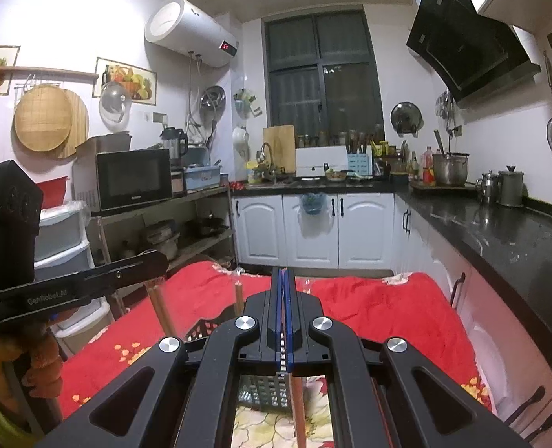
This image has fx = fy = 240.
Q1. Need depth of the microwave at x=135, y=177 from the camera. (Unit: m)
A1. 0.984 meters

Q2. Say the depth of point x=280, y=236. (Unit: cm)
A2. 189.6 centimeters

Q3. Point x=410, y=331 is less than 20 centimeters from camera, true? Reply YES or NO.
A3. NO

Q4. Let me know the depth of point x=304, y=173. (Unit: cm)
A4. 226.5 centimeters

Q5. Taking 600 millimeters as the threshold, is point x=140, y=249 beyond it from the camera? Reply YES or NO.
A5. YES

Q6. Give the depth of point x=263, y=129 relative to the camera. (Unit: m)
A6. 2.252 meters

